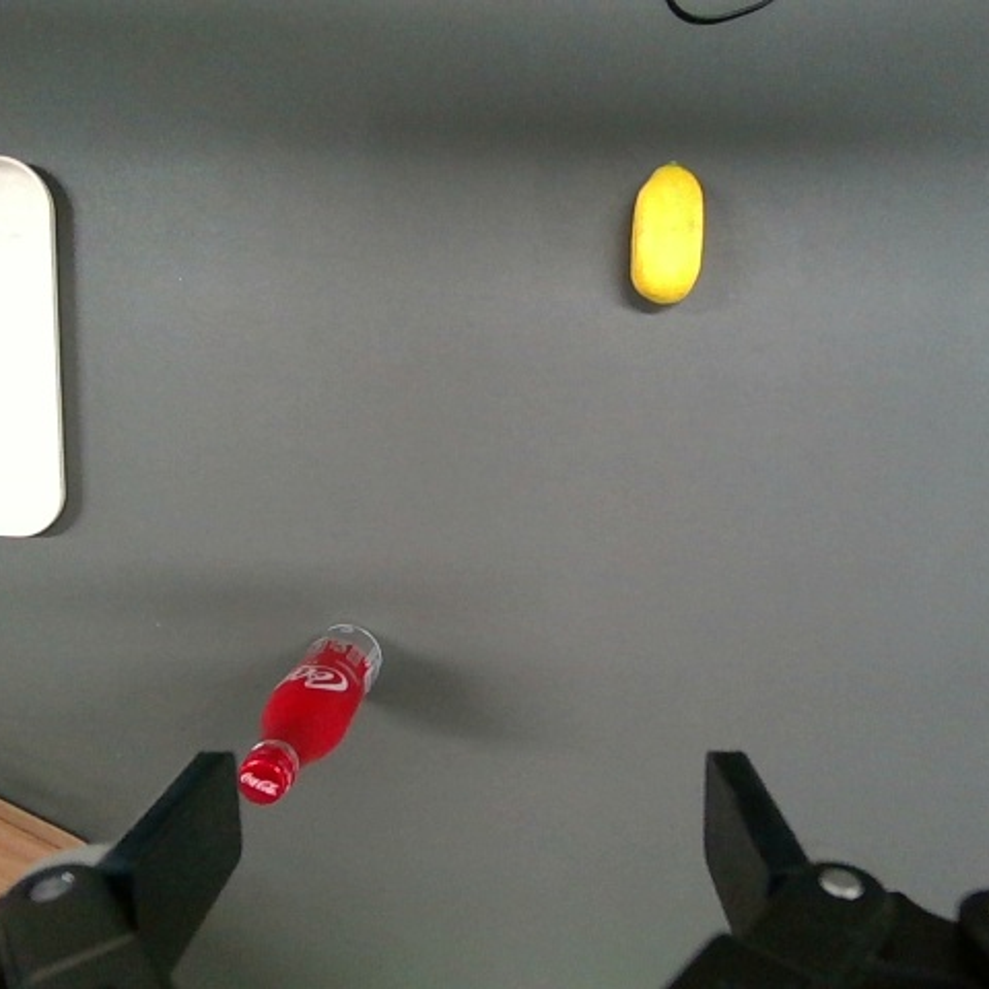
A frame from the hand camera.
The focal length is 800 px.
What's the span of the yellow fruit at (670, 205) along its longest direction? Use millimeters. 91 mm
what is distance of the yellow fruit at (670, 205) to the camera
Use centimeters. 50.6 cm
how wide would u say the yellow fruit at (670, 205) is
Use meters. 0.043 m
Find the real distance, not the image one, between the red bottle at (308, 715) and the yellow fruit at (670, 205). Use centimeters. 39.0 cm
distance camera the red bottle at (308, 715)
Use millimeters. 475 mm
